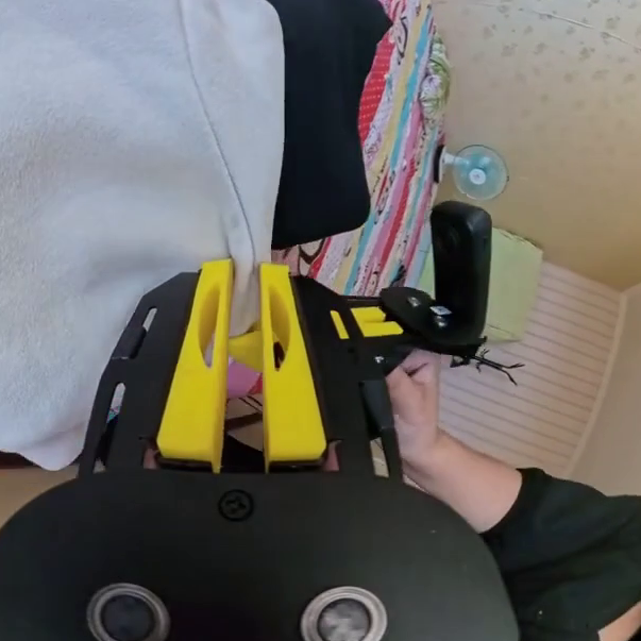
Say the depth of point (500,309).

243 centimetres.

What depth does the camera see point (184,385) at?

7 centimetres.

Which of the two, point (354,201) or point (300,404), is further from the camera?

Point (354,201).

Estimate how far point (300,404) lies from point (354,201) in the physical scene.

32 centimetres.

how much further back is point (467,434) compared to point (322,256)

198 centimetres.

